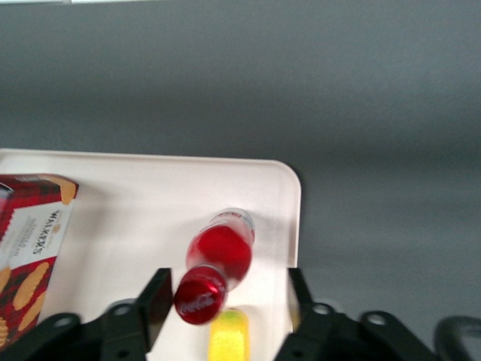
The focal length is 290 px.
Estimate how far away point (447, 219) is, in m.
0.327
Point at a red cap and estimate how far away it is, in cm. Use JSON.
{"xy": [199, 297], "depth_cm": 15.0}
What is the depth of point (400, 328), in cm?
9.1
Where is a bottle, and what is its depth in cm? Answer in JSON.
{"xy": [219, 252], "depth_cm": 19.5}
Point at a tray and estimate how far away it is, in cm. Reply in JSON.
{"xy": [143, 206], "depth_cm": 34.2}
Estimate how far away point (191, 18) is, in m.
0.334
